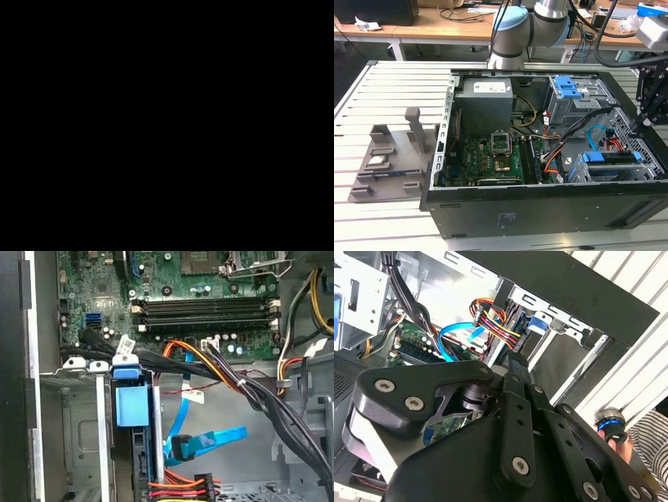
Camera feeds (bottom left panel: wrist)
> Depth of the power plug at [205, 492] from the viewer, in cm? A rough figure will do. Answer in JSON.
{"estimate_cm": 22}
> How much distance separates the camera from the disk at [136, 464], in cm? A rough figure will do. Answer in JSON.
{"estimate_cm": 22}
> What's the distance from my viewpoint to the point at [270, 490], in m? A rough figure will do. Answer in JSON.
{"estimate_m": 0.36}
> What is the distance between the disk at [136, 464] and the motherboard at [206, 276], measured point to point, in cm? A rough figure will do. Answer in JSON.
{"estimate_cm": 24}
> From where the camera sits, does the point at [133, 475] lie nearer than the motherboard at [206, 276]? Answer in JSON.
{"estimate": true}
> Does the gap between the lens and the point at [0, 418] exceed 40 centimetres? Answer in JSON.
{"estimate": false}
